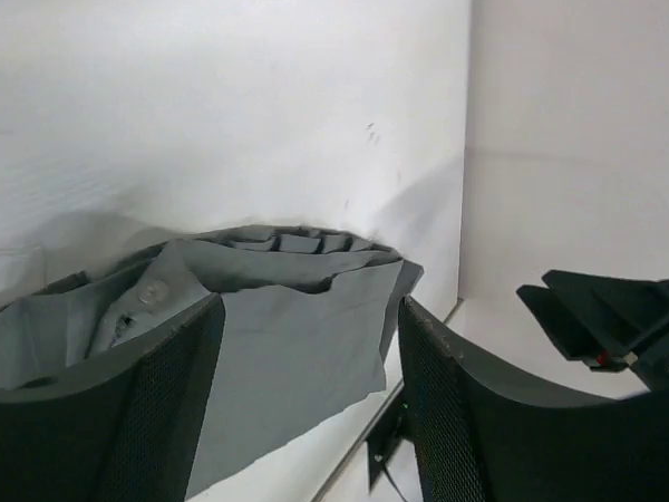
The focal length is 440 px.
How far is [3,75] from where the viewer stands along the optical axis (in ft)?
0.641

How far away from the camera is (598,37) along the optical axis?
0.584m

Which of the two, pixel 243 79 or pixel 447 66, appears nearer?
pixel 243 79

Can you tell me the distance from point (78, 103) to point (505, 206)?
683 mm

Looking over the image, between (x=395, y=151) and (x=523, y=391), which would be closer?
(x=523, y=391)

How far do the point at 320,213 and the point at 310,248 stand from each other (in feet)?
0.143

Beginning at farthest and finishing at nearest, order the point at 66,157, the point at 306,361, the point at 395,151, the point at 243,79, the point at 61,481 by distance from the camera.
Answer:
the point at 395,151, the point at 306,361, the point at 243,79, the point at 66,157, the point at 61,481

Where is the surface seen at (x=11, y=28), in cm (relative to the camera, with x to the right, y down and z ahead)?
(-14.8, -10.2, 19.5)

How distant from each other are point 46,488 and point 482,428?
6.5 centimetres

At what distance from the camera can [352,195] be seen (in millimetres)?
460

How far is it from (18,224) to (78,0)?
11.7 centimetres

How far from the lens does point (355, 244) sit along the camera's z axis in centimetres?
45.2

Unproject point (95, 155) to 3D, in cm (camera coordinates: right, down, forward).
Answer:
(-13.1, -5.2, 23.5)

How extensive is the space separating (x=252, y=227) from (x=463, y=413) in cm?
28.3

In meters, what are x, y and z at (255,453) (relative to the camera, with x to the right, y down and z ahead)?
(-0.069, 0.177, 0.379)

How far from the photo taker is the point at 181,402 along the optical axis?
4.21 inches

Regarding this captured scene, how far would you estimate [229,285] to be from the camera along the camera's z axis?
12.24 inches

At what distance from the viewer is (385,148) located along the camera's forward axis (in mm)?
498

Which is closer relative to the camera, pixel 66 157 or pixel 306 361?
pixel 66 157

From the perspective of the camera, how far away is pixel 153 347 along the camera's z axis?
9.5 cm

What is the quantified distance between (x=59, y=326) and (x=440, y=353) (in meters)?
0.207

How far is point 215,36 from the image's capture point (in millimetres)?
284

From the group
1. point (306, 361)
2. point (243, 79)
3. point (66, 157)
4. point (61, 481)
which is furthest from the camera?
point (306, 361)
